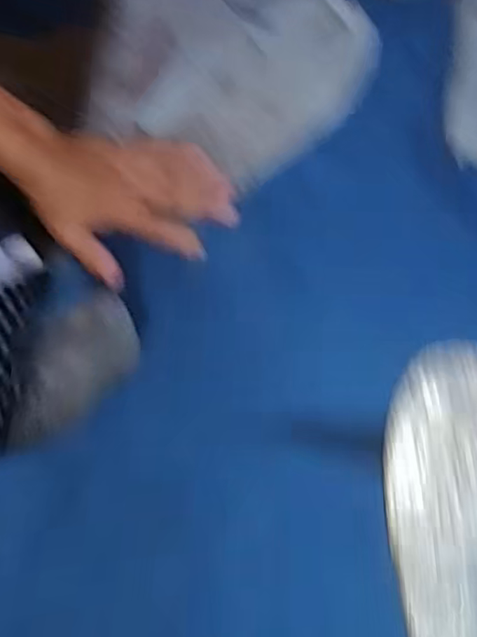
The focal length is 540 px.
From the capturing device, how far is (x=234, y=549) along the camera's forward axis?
1.659 feet

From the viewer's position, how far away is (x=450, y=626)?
362 mm

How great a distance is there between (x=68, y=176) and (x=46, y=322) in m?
0.12

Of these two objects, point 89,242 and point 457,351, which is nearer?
point 457,351

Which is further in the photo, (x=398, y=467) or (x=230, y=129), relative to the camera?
(x=230, y=129)

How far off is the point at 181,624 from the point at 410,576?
0.630ft

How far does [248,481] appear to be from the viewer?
0.53 meters

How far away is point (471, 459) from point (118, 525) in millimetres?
305

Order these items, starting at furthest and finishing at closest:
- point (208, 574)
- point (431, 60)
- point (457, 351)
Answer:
point (208, 574), point (431, 60), point (457, 351)

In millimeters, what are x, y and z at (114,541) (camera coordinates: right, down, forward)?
(-91, 176, 516)

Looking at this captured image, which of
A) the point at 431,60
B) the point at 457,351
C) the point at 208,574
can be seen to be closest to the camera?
the point at 457,351

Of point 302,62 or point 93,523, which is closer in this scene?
point 302,62

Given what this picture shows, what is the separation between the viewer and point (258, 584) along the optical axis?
1.594ft

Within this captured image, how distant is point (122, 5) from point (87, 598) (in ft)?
1.71

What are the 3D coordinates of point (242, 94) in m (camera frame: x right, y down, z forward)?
(0.006, -0.209, 0.481)

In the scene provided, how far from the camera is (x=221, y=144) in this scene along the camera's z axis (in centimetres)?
47.9

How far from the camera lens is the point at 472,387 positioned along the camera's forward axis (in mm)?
381

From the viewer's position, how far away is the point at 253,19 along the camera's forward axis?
49.2 centimetres

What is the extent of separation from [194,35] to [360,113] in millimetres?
185

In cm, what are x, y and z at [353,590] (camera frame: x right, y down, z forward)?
(10.0, 21.4, 46.3)

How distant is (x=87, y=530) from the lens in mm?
519

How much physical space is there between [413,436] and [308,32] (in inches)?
14.70

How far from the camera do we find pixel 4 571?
0.50 m
